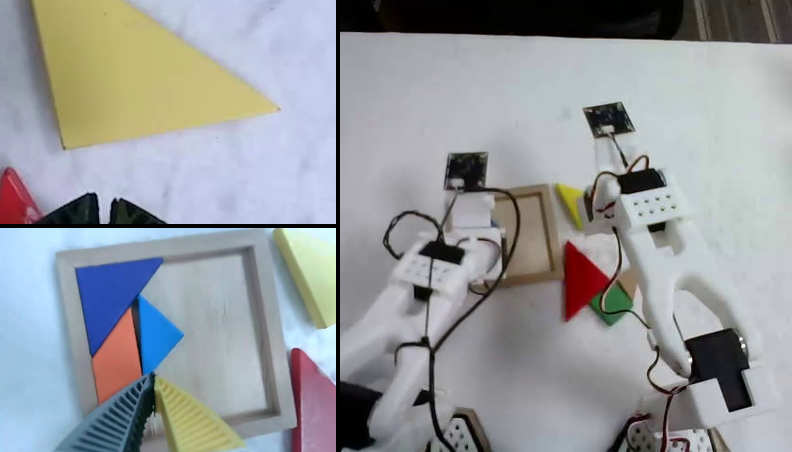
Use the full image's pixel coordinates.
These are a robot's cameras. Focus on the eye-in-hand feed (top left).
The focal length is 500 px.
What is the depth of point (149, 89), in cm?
15.7
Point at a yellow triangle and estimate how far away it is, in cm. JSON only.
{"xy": [124, 59], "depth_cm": 15.6}
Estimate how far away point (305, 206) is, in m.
0.170
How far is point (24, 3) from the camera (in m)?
0.162
